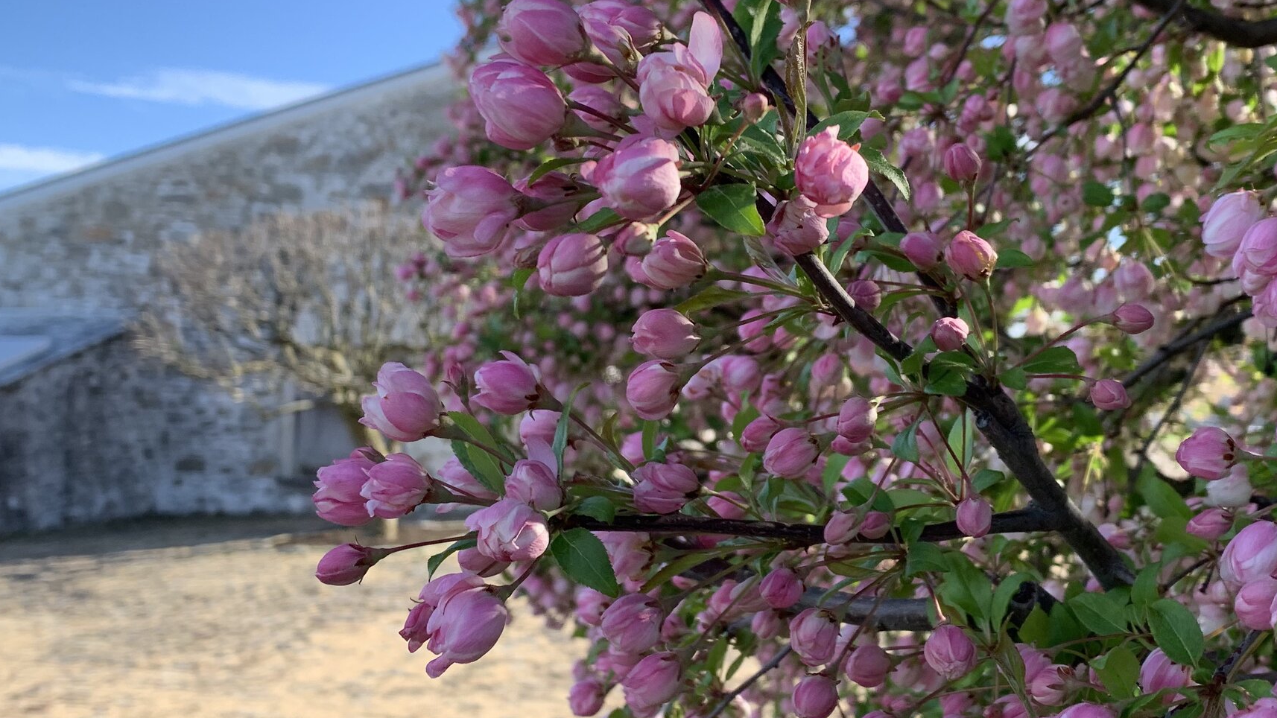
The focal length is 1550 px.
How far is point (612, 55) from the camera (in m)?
0.499
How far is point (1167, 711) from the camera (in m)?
0.547
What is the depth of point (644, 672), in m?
0.656
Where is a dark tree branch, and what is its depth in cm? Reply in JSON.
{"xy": [792, 529], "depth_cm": 61.3}
